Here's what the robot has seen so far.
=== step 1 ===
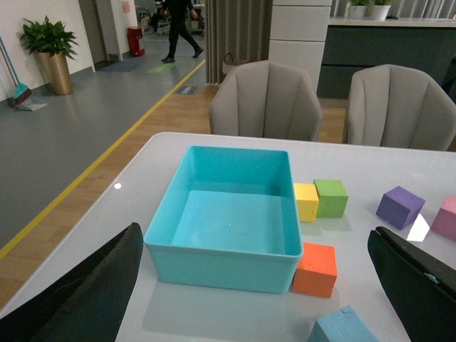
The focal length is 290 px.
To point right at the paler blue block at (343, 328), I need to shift 14 centimetres to the right and 28 centimetres down.
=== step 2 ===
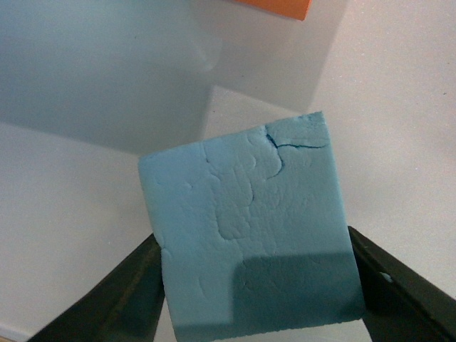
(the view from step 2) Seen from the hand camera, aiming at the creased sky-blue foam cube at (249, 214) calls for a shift up.
